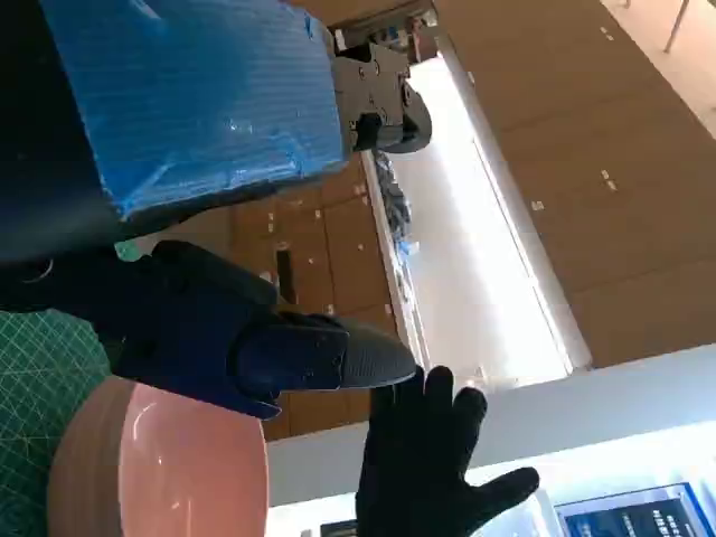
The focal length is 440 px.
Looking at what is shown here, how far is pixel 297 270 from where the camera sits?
2.204 metres

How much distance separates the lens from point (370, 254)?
2.160m

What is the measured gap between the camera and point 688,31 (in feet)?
9.098

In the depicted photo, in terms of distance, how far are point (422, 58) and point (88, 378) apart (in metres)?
3.096

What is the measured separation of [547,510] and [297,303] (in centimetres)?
138.5

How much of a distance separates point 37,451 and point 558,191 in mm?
2138

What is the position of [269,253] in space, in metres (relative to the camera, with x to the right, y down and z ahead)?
(-0.459, -0.094, 2.307)

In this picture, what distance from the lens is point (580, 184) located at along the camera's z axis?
2.011 metres

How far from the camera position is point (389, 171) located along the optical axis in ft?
8.635

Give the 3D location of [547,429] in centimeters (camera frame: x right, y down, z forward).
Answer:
(41.0, 33.8, 93.4)

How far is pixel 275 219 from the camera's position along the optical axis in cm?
242.4

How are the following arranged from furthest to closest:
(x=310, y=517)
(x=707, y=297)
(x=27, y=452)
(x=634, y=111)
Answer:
(x=634, y=111), (x=707, y=297), (x=310, y=517), (x=27, y=452)

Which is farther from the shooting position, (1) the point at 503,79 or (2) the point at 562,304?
(1) the point at 503,79

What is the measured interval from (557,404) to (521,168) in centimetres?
148.2

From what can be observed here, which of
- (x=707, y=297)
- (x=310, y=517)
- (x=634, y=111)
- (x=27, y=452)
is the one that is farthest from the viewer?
(x=634, y=111)

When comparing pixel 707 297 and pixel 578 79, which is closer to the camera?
pixel 707 297

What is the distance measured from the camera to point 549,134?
7.224ft

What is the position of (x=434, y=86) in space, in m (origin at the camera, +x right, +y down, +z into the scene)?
(0.521, -1.233, 2.917)

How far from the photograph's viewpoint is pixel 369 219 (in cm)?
227.2

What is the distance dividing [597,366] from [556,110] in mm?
1369

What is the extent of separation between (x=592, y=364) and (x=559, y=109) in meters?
1.366

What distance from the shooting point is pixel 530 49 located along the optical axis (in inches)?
100.30

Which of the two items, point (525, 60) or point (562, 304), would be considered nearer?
point (562, 304)
